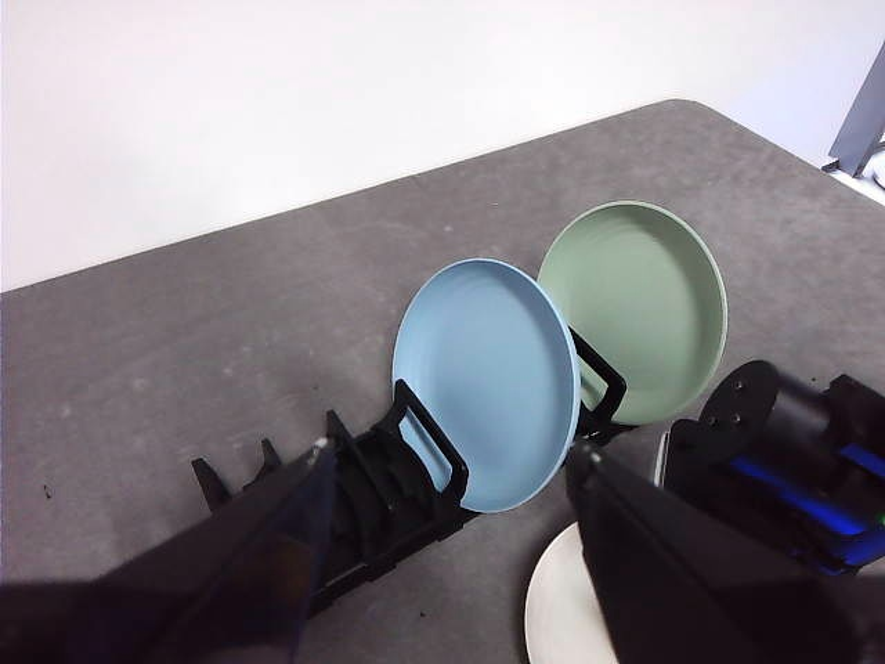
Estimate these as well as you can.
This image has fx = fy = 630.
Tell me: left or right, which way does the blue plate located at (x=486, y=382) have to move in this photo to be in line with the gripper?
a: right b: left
b
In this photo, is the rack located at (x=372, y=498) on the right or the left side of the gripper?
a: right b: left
b
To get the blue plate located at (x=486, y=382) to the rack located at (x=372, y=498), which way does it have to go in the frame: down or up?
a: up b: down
b
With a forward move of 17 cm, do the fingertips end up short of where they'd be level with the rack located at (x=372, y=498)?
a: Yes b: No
a
